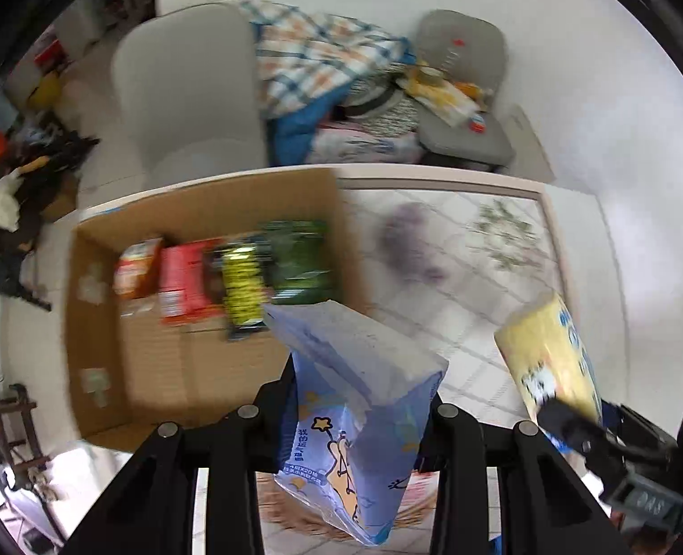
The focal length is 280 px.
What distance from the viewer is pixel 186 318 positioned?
0.294 m

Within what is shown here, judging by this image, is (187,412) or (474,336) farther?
(474,336)

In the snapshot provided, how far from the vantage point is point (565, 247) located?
16.91 inches

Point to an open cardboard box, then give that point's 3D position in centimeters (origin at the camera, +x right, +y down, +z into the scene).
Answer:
(164,350), at (-23.0, 9.2, 29.5)

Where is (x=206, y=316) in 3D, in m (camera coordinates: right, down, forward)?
(-0.164, 0.046, 0.304)

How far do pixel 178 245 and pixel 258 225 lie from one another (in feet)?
0.399

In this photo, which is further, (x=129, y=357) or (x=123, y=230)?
(x=129, y=357)

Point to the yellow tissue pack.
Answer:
(550,345)

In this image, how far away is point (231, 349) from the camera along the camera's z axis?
0.308 metres

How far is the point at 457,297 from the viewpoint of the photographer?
0.368 meters

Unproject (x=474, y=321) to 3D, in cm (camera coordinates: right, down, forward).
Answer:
(19.4, 6.3, 36.4)

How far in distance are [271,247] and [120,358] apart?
26.8 centimetres

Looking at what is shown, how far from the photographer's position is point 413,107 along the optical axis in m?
0.822

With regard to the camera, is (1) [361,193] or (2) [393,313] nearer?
(2) [393,313]

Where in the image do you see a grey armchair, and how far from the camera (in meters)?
(186, 98), 0.514 meters

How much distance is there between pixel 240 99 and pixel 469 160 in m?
0.783

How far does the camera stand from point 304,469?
9.6cm

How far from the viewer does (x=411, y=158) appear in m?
0.968

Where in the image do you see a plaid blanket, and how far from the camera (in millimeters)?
(316, 67), 627 millimeters

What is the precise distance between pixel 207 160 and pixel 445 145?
751 mm

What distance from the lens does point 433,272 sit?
0.372 m

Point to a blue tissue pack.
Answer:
(352,350)
